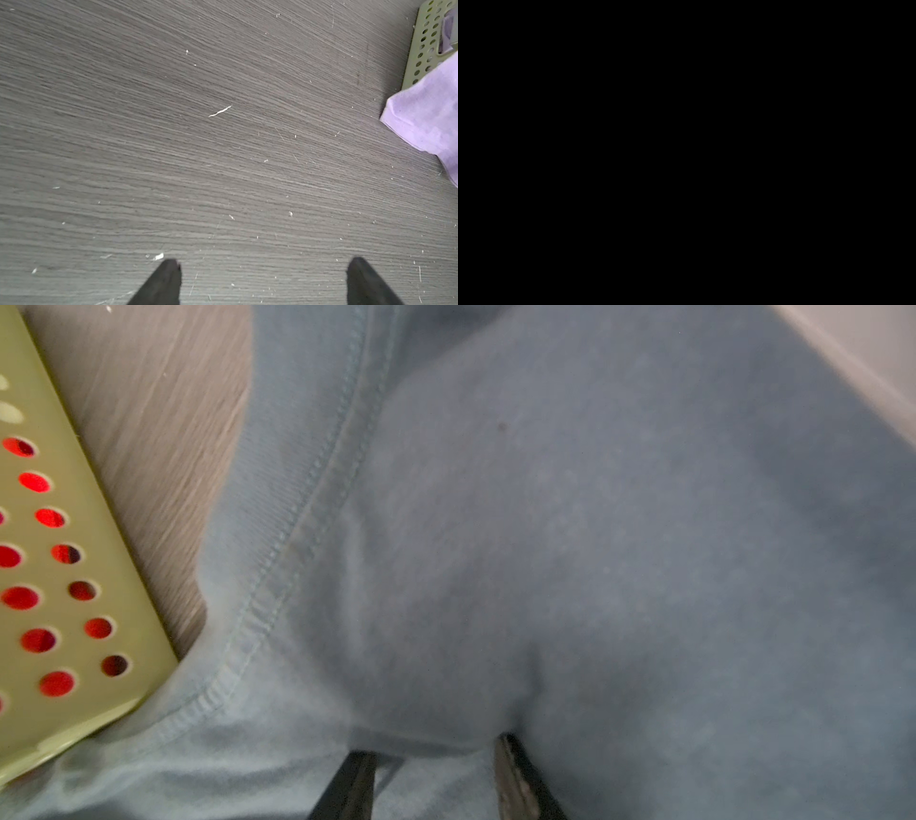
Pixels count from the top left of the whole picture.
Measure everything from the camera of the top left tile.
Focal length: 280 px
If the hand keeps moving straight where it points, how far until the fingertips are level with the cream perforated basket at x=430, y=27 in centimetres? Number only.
35.3
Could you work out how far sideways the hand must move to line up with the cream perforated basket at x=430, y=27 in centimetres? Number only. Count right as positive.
+25.3
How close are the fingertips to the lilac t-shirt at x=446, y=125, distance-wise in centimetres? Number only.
34.4
